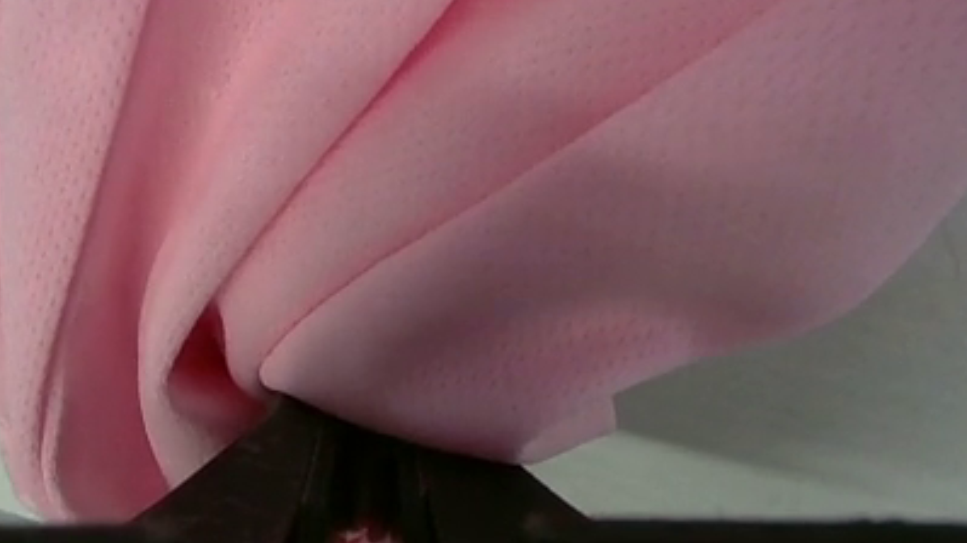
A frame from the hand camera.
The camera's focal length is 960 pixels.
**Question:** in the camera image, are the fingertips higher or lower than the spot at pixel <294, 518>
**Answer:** higher

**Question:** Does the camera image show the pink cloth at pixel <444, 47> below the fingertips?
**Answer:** no

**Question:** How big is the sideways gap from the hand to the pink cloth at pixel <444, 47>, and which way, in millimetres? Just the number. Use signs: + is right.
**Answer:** 11

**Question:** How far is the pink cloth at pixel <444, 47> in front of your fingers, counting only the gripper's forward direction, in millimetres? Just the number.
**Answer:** 7

